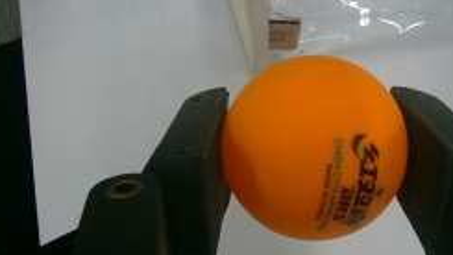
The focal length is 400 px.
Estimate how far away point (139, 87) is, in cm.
27.4
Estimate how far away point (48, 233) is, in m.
0.266
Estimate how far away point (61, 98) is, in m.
0.279
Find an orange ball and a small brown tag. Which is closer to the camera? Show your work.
Orange ball: at (315, 148), depth ≈ 8.4 cm
Small brown tag: at (281, 28), depth ≈ 21.5 cm
Comparison: 8.4 < 21.5
Closer: orange ball
